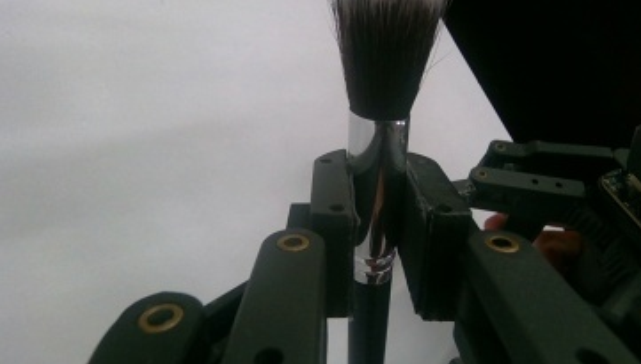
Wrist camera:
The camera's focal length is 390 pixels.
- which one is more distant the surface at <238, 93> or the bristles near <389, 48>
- The surface at <238, 93>
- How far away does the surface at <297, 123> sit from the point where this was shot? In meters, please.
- Approx. 0.234 m
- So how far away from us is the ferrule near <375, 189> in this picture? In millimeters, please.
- Approx. 92 mm
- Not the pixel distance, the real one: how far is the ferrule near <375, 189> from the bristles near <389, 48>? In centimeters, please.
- Approx. 3.2 cm
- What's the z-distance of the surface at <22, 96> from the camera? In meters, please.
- Approx. 0.144 m
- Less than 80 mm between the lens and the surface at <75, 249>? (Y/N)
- N
